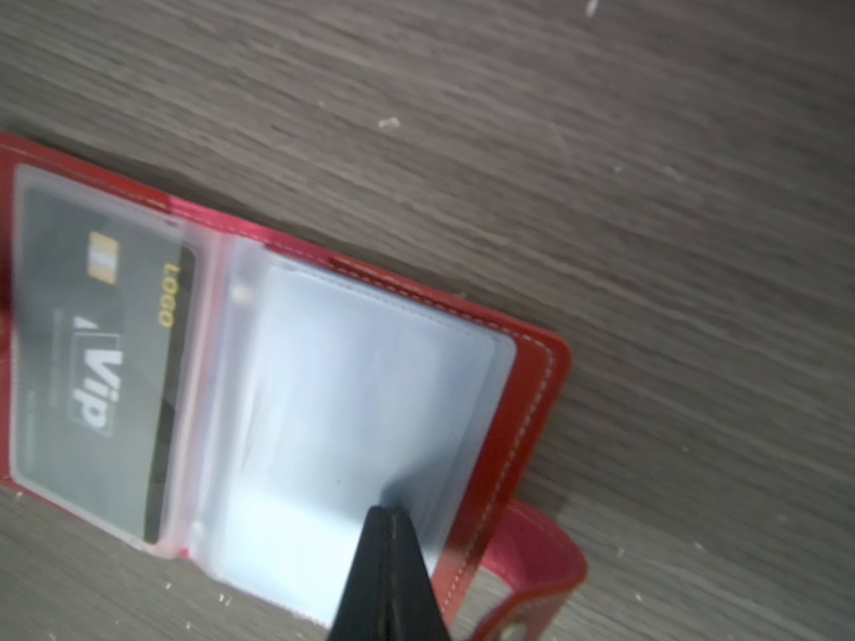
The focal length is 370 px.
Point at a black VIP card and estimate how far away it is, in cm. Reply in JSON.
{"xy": [105, 266], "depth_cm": 9.4}
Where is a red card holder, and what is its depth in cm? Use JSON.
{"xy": [312, 372], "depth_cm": 9.0}
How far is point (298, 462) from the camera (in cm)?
9.5
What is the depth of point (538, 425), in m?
0.086
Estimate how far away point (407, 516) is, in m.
0.087
